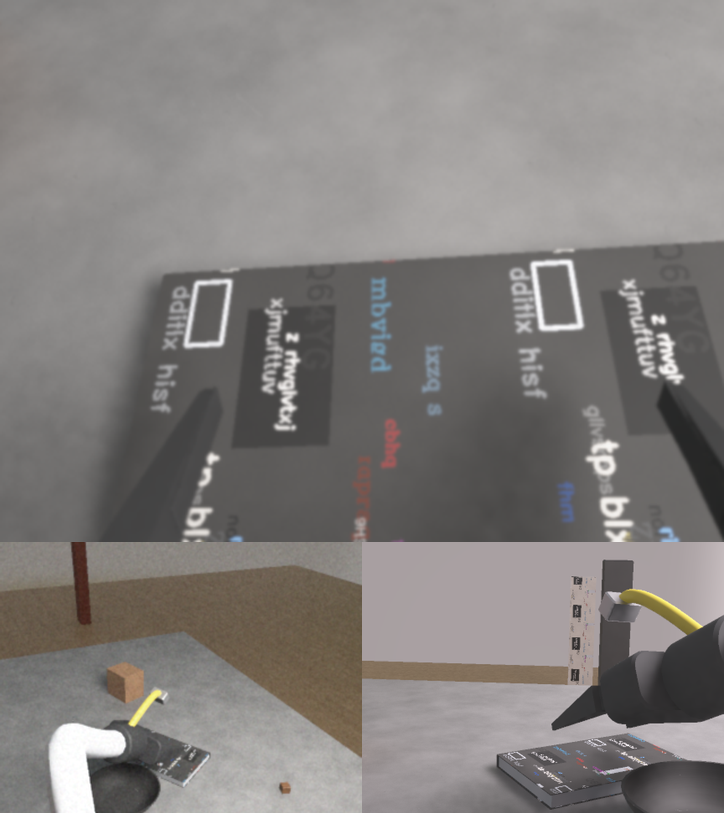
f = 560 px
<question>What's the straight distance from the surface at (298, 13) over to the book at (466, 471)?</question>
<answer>22.1 cm</answer>
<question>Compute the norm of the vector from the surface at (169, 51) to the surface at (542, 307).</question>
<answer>21.1 cm</answer>
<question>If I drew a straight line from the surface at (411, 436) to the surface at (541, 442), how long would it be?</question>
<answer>3.5 cm</answer>
